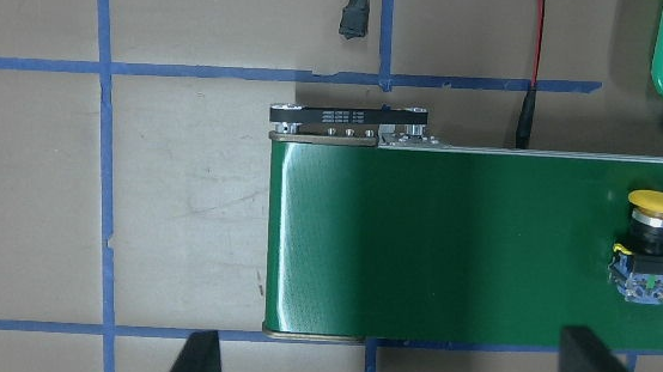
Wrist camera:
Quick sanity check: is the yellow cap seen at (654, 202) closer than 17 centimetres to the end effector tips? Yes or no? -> no
